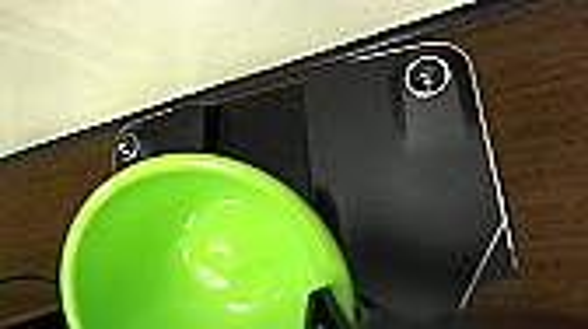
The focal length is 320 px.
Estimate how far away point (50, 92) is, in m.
1.109
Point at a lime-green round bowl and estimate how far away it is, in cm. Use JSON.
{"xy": [201, 250], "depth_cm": 17.6}
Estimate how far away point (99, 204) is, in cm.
15.1
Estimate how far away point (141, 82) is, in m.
0.960
